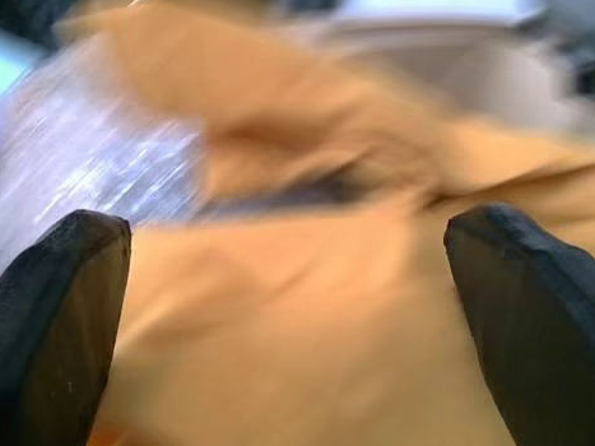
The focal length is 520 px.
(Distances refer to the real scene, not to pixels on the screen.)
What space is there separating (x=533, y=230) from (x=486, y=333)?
19mm

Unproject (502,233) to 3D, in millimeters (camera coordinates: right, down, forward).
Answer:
(33, 2, 87)

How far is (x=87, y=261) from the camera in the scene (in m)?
0.074

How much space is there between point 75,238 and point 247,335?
0.039 m

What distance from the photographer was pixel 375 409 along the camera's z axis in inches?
3.61

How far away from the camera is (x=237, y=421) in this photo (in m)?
0.087

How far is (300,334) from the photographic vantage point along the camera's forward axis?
10.3cm

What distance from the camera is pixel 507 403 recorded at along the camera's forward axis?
0.084m

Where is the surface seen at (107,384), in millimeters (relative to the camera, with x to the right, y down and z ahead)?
(-32, 27, 87)

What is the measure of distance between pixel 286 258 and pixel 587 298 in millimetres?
66

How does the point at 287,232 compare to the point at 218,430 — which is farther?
the point at 287,232

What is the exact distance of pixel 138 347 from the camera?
3.66 inches

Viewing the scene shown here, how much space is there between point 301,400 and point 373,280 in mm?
35

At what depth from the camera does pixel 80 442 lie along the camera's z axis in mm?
75

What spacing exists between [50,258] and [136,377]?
29 mm

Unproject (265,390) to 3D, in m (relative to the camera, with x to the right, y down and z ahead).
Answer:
(-0.006, 0.029, 0.092)

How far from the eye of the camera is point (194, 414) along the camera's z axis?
86 mm

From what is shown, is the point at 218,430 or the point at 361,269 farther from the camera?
the point at 361,269

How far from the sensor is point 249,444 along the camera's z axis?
8.4 cm

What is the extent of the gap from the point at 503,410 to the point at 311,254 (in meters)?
0.054
